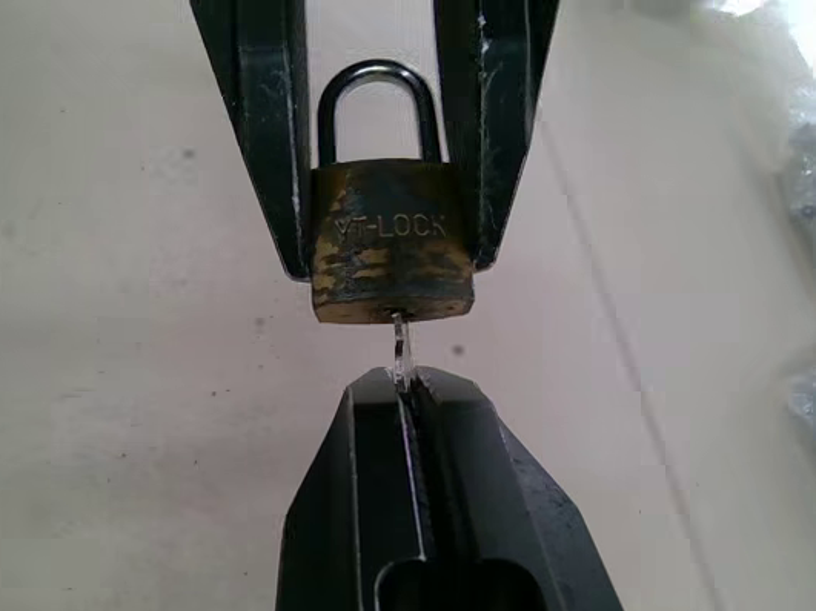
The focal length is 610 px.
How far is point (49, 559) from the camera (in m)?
0.14
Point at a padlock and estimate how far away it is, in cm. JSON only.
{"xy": [388, 229], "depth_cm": 9.2}
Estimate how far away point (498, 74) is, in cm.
8.3
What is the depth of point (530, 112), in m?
0.09
